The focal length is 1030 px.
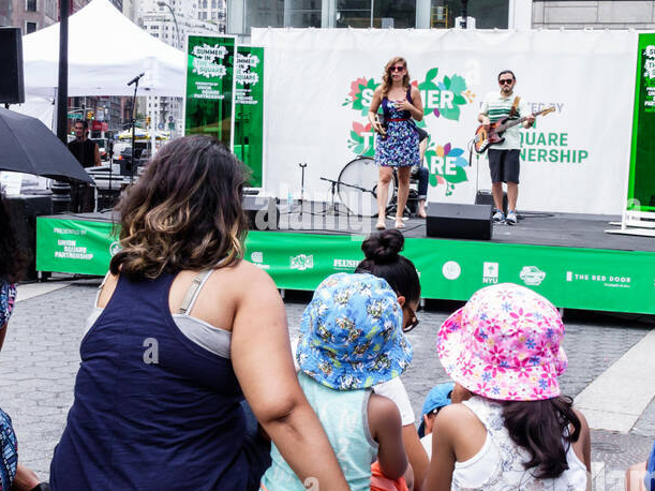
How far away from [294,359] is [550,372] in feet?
2.41

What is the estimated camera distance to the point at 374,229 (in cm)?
1075

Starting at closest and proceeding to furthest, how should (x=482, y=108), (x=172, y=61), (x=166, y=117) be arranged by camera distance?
(x=482, y=108), (x=172, y=61), (x=166, y=117)

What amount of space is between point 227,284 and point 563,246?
7572 millimetres

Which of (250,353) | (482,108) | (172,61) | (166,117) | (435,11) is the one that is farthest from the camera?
(166,117)

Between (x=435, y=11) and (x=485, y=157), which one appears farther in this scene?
(x=435, y=11)

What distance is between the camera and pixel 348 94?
1468 cm

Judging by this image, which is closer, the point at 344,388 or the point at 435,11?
the point at 344,388

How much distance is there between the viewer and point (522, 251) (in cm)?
991

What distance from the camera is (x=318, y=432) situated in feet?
8.87

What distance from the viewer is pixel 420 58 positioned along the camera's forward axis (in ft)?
47.4

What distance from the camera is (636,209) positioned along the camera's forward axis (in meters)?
11.9

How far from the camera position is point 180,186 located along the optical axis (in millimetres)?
2843

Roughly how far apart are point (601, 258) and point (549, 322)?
7.43 meters

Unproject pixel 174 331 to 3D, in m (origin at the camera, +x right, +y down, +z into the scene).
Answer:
(-0.41, 0.23, 2.73)

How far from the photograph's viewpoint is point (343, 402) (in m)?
2.85

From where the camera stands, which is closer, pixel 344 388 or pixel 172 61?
pixel 344 388

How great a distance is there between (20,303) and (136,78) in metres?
6.12

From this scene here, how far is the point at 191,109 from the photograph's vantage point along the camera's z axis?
44.0 feet

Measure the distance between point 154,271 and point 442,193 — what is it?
12.5m

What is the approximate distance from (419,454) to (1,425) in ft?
4.39

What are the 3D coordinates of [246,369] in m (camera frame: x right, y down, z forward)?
(-0.21, 0.33, 2.69)

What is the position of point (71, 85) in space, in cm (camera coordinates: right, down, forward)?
(-391, -244, 1563)
